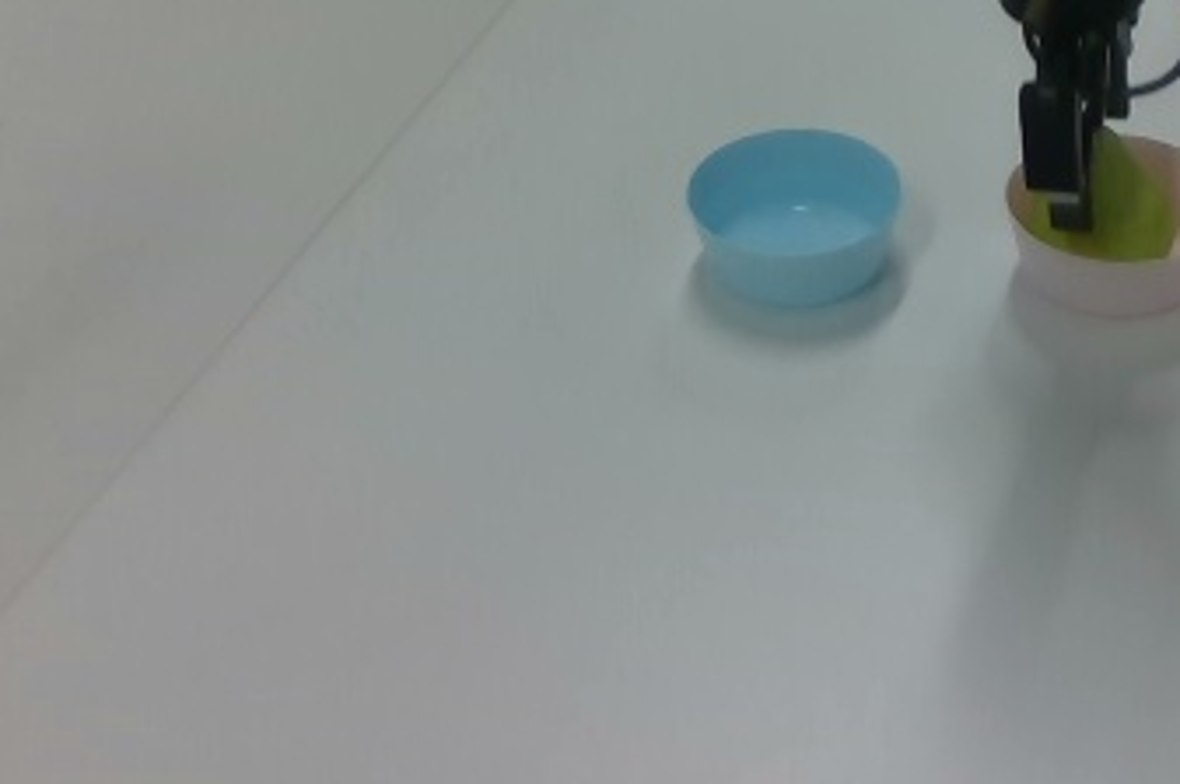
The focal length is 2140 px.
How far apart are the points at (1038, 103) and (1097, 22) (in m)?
0.047
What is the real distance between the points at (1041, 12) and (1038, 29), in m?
0.011
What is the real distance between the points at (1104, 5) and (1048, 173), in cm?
8.9
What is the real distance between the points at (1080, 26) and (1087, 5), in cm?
1.2
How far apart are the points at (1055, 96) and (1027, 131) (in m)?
0.022
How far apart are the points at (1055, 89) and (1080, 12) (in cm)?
3.8
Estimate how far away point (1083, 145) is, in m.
1.035
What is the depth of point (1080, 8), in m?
0.995
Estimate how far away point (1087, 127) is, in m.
1.034
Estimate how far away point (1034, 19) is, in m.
1.007
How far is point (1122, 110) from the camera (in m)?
1.127
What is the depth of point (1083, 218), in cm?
106.0
